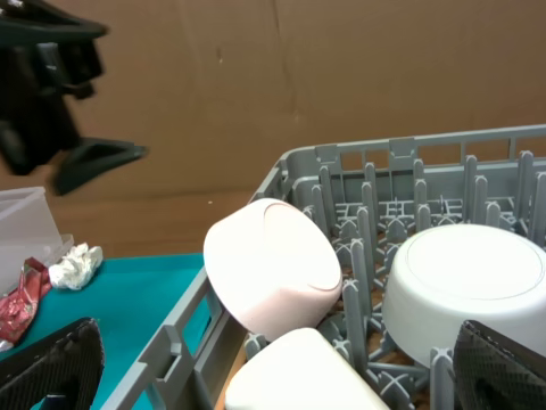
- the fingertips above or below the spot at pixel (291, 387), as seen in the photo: above
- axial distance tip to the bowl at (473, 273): 0.117 m
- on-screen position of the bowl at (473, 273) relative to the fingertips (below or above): above
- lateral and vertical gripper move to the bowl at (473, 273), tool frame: right by 0.121 m; down by 0.062 m
